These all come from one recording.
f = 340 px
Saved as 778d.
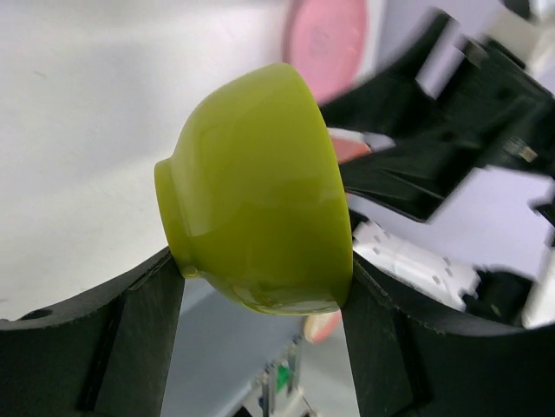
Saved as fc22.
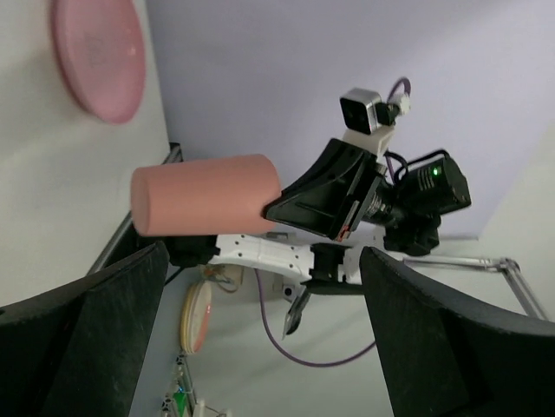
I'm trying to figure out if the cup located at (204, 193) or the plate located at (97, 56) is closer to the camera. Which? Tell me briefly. Closer: the cup
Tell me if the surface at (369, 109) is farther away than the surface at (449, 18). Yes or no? No
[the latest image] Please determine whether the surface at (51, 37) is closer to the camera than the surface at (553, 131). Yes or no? Yes
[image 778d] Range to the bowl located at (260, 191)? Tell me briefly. Looks like 4.1in.
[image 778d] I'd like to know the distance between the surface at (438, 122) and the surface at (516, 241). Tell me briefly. Roughly 24.2in.
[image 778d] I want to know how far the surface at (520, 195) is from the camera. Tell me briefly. Roughly 26.2in from the viewpoint.
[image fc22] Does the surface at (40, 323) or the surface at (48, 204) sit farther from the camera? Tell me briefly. The surface at (48, 204) is further away.
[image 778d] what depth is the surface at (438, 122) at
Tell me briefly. Roughly 9.7in from the viewpoint.
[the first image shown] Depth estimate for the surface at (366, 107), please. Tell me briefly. 10.8in.
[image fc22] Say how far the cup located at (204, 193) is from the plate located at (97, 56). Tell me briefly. It comes to 12.1in.
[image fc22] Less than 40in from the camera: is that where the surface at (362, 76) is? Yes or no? Yes
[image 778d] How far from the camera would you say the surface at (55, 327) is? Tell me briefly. Maybe 2.4in.
